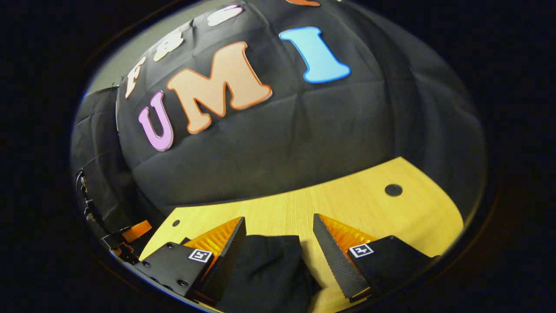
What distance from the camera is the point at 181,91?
1.229 ft

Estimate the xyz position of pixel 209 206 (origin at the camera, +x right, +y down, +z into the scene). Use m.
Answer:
(-0.265, 0.170, 0.531)

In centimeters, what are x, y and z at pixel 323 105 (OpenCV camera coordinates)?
(14.7, -21.7, 37.0)

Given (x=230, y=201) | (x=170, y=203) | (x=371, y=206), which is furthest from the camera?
(x=170, y=203)

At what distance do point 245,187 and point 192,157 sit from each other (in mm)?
253

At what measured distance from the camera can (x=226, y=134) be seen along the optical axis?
1.456ft

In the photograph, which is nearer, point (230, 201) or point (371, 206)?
point (371, 206)

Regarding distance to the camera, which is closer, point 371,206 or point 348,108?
point 371,206

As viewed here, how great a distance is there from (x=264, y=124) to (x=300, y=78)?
0.665ft

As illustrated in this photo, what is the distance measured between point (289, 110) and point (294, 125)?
0.174 feet

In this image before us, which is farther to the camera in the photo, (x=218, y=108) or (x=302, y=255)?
(x=218, y=108)

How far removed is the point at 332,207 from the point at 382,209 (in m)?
0.126

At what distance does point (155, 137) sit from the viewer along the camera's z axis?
1.565ft

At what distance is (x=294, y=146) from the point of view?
1.430 feet

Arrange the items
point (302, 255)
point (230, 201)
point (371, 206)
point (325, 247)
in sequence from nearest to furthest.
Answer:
point (325, 247) → point (302, 255) → point (371, 206) → point (230, 201)

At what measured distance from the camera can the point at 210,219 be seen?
17.23 inches

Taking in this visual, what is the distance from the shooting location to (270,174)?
0.487m

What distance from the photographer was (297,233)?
285 mm

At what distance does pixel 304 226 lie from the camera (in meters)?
0.299

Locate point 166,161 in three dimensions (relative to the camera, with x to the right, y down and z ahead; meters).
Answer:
(-0.503, -0.046, 0.528)

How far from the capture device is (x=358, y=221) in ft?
0.810

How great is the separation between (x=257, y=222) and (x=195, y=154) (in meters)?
0.368

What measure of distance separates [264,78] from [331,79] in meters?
0.204
